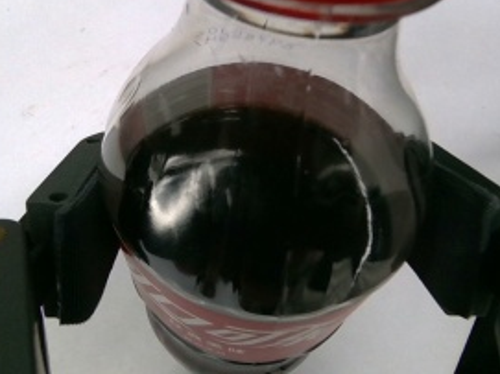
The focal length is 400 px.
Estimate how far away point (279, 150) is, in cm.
6.9
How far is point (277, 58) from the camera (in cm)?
6.6
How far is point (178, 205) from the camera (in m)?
0.072
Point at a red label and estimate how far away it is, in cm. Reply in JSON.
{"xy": [251, 339], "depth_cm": 8.3}
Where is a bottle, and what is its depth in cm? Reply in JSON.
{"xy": [264, 148], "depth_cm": 6.9}
